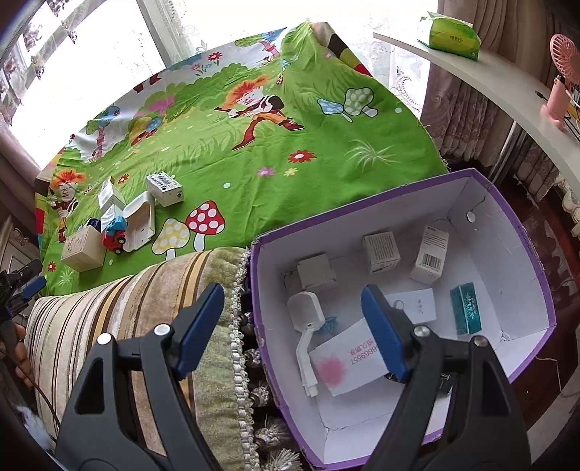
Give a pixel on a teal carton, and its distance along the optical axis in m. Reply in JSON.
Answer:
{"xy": [465, 308], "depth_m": 0.205}

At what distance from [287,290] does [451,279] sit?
0.24m

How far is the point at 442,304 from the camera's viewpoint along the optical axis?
242 millimetres

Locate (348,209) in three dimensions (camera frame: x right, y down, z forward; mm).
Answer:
(56, -16, 223)

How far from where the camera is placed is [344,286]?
0.28m

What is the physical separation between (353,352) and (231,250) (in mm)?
164

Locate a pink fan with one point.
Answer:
[561,81]

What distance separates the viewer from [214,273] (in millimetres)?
181

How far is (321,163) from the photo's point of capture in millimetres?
271

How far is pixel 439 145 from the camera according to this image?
840 mm

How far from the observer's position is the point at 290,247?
246 mm

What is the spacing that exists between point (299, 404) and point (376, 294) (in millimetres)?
158

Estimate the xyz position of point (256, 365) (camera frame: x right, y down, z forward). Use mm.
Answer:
(-31, 117, 158)

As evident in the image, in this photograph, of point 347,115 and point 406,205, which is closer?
point 406,205

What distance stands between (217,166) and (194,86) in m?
0.37

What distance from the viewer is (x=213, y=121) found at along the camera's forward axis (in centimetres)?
40.9

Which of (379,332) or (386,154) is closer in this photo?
(379,332)

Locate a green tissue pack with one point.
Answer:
[450, 34]

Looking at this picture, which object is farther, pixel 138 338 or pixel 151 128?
pixel 151 128

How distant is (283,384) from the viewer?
158mm

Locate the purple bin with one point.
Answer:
(522,232)

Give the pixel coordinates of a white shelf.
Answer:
(508, 94)
